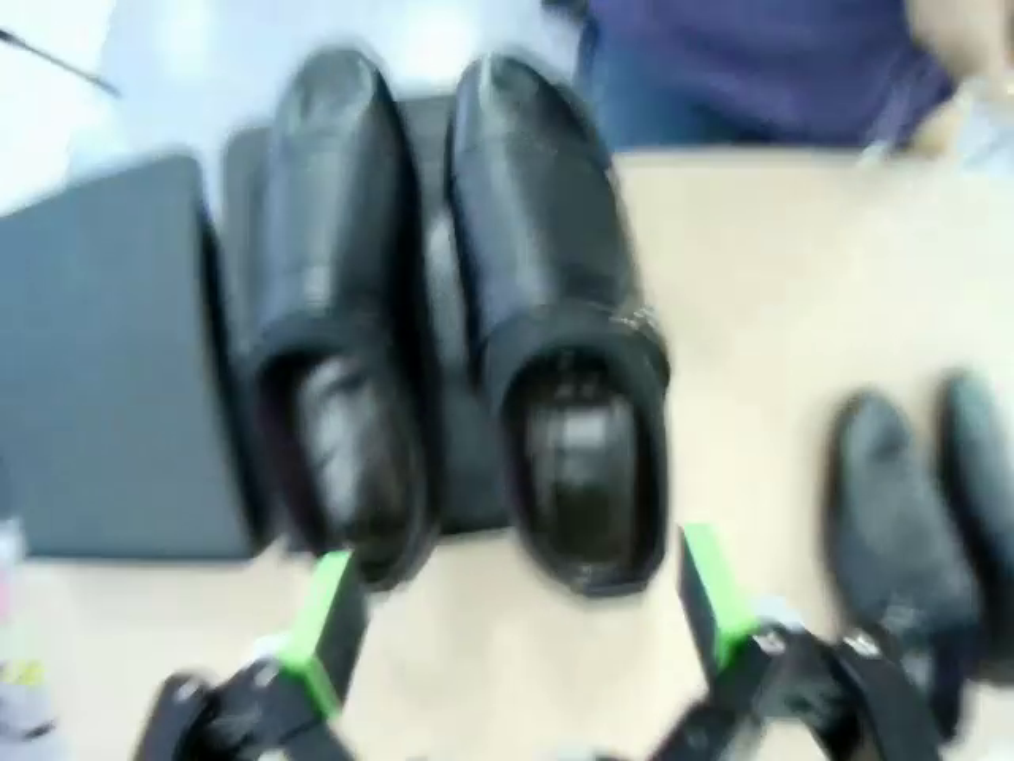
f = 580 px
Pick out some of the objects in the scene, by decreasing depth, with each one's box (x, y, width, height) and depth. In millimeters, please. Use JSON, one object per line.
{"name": "black leather shoe", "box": [941, 373, 73, 312], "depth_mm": 326}
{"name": "black leather shoe", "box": [824, 392, 158, 345], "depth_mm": 305}
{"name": "black leather shoe", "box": [254, 49, 179, 539], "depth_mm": 218}
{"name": "black leather shoe", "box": [448, 55, 221, 540], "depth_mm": 198}

